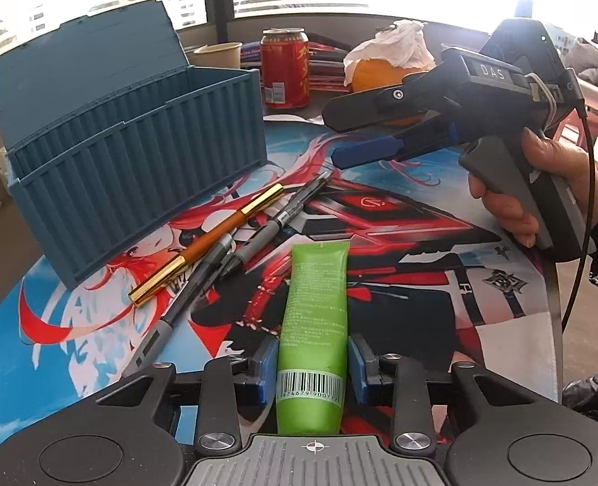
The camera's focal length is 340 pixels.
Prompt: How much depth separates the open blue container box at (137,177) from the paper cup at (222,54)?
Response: Estimated 21.3 centimeters.

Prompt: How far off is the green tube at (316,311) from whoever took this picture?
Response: Around 14.5 centimeters.

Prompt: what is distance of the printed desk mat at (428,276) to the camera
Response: Estimated at 20.0 centimeters.

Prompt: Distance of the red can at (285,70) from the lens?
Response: I'd estimate 39.4 centimeters.

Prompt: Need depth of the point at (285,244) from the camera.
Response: Approximately 22.9 centimeters.

